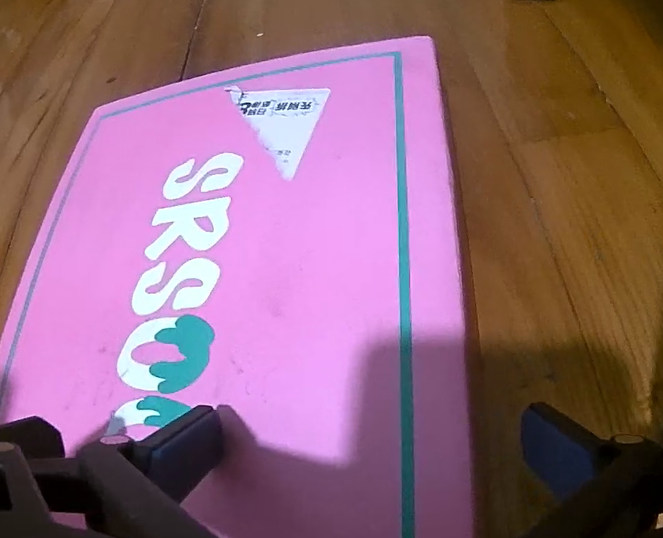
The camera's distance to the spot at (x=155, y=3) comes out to 0.492 meters.
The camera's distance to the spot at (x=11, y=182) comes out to 0.369 meters.
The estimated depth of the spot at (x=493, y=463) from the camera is 0.165 meters.
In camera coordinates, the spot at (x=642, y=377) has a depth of 0.166 meters.
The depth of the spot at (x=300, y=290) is 0.163 meters.
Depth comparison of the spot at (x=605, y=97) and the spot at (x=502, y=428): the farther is the spot at (x=605, y=97).
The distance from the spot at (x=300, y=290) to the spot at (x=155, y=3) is 0.479 meters.
